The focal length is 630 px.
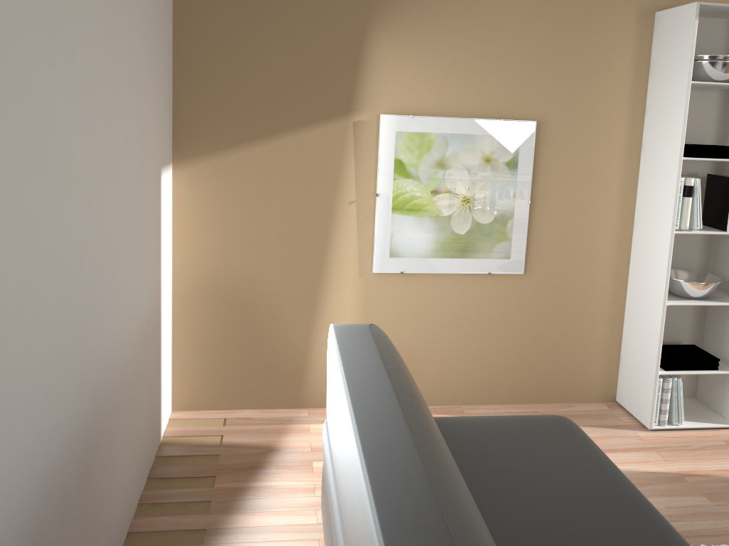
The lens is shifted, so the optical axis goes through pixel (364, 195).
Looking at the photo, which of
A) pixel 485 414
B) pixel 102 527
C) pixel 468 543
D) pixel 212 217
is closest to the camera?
pixel 468 543

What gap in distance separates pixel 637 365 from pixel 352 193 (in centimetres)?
178

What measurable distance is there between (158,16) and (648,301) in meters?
2.76

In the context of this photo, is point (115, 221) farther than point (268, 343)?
No

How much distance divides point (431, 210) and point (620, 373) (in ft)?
4.77

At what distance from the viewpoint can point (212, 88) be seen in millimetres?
3031

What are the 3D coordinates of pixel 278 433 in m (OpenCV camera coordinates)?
(-0.42, 1.16, 3.05)

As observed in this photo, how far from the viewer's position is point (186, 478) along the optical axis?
2.66 m

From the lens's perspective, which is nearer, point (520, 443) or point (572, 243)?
point (520, 443)

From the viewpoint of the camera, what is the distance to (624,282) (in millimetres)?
3454

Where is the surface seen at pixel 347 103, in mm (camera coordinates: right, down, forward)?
(-87, -460, 3123)

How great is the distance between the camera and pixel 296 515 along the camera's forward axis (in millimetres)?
2443

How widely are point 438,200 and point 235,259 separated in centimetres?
107

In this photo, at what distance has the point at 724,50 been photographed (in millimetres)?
3334

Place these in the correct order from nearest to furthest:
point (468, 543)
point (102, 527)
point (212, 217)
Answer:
1. point (468, 543)
2. point (102, 527)
3. point (212, 217)

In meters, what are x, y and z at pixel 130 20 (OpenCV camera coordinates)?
(-0.81, -0.61, 2.16)

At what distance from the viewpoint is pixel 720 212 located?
321cm

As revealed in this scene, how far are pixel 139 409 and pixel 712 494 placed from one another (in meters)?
2.44

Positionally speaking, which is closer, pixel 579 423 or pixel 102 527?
pixel 102 527

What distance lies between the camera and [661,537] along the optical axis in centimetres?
168

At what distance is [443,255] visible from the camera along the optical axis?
3273 mm

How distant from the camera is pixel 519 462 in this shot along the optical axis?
201cm

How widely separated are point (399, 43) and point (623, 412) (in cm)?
233
